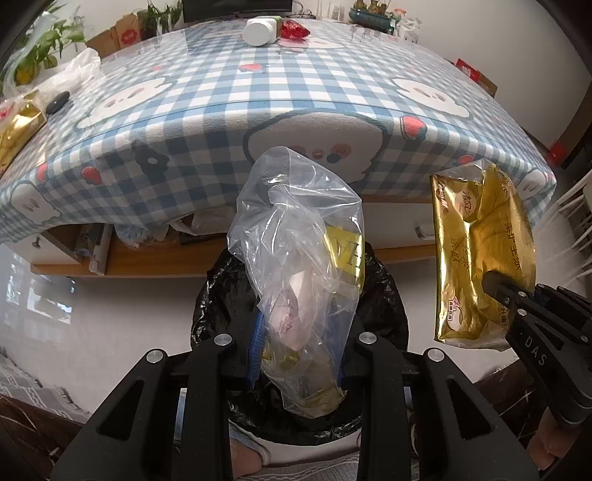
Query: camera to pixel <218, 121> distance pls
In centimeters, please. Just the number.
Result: 13
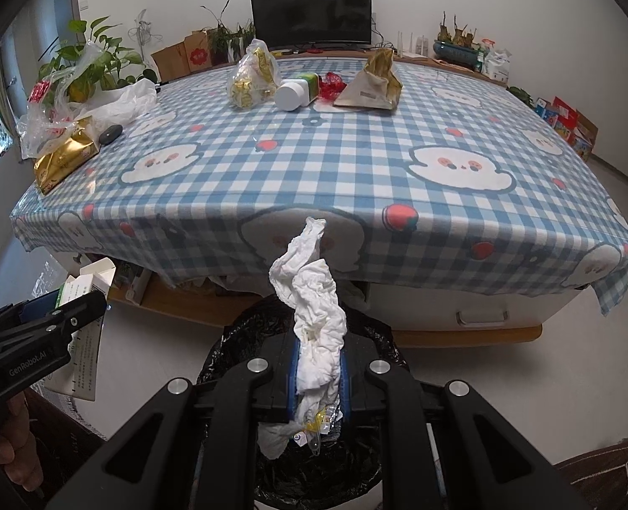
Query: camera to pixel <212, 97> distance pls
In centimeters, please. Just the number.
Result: 40
